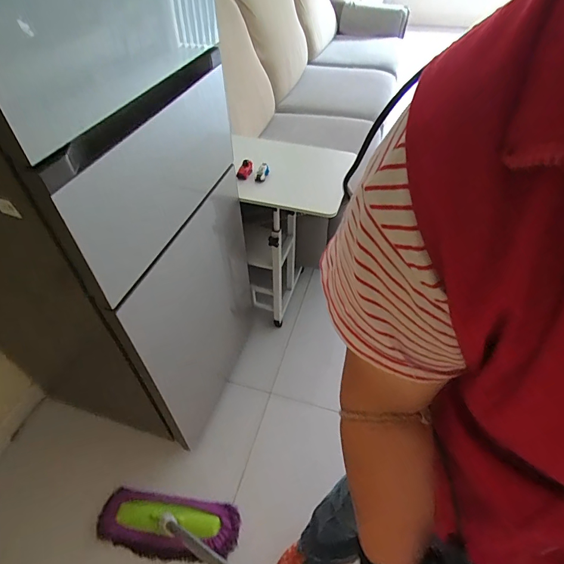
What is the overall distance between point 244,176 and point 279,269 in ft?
1.13

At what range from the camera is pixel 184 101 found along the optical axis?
0.76 meters

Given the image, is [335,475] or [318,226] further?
[318,226]

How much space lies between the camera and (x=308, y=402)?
1.38m

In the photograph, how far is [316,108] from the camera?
2226 millimetres

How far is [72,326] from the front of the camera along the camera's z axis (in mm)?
1174

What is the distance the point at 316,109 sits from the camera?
7.293 ft

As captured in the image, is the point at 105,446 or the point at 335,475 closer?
the point at 335,475

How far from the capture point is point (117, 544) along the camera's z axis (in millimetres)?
1066

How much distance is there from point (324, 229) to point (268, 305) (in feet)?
1.23

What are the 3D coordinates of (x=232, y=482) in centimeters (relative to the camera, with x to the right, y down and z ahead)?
(-15.3, 62.3, 118.4)

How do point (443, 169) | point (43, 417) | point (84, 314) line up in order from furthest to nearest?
point (43, 417) → point (84, 314) → point (443, 169)

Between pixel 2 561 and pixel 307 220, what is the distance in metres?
1.45

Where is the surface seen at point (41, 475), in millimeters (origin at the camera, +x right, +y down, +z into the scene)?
(-802, 645, 1268)

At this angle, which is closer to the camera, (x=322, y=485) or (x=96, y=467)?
(x=322, y=485)

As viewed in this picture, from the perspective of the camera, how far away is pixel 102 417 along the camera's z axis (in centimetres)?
135.3

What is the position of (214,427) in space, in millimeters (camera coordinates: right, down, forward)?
(-225, 489, 1276)

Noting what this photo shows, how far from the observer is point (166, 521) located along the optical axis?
985 mm

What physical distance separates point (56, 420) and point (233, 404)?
1.974 ft

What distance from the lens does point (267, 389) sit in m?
1.38

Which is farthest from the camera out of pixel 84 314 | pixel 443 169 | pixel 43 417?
pixel 43 417

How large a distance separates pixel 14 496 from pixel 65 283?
2.457 ft

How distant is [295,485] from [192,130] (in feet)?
3.51
